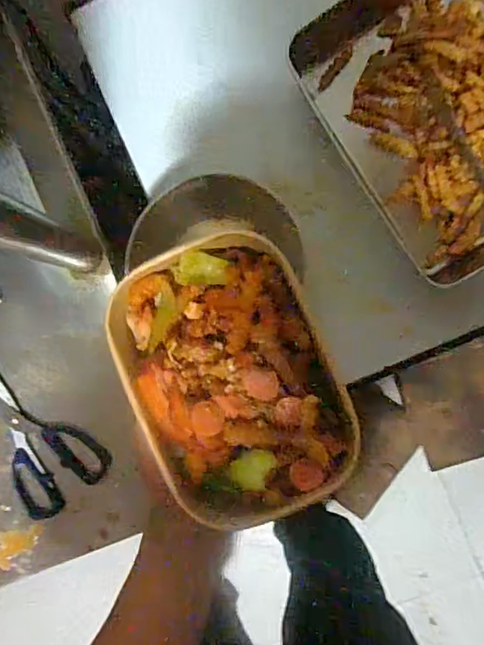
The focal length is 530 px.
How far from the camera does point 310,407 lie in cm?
31.7

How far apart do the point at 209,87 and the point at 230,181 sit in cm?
14.1

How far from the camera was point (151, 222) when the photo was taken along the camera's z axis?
55.3 centimetres

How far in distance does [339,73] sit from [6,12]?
36.5cm

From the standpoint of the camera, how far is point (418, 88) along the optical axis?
0.590m

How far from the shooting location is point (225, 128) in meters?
0.616

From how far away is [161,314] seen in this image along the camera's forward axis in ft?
1.092

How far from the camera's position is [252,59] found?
61.5cm

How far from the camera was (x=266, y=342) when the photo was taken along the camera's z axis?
0.320 meters

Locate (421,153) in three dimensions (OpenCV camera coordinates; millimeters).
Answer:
(192, -177, 597)

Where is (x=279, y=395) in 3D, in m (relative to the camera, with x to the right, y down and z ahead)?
(0.022, 0.046, 0.318)

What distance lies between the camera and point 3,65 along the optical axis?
1.810 feet

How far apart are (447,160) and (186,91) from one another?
29.7cm

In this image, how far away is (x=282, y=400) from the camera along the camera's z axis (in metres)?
0.318

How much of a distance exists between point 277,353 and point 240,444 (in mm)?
59

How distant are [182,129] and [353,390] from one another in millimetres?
352

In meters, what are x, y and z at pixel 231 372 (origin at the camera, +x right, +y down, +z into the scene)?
(-0.007, 0.033, 0.318)
